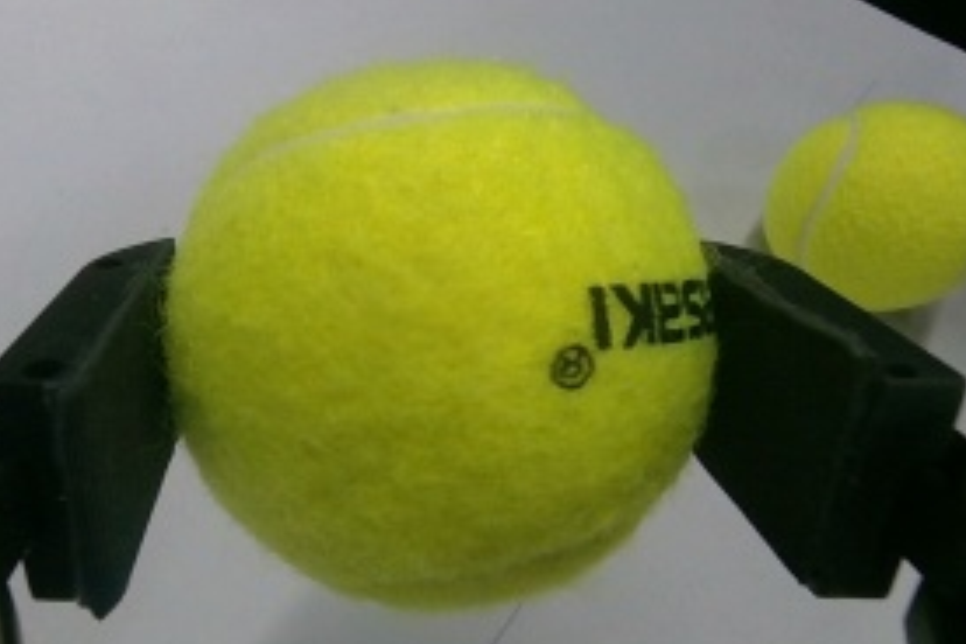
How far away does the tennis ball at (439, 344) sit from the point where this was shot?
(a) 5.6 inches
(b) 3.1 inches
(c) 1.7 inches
b

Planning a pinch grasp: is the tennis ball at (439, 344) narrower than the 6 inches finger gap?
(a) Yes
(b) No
a

